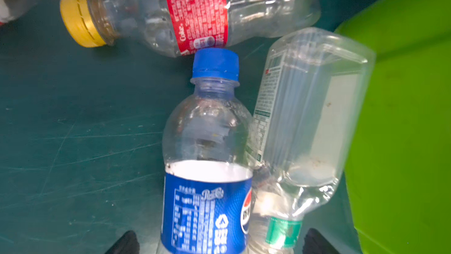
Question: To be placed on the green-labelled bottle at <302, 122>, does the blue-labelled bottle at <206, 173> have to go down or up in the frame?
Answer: Up.

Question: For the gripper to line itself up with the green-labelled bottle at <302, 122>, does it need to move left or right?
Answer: Right.

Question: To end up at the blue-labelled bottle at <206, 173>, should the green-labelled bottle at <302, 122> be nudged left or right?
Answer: Left.

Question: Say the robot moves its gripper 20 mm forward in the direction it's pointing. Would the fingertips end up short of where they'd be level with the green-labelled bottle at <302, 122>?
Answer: Yes.

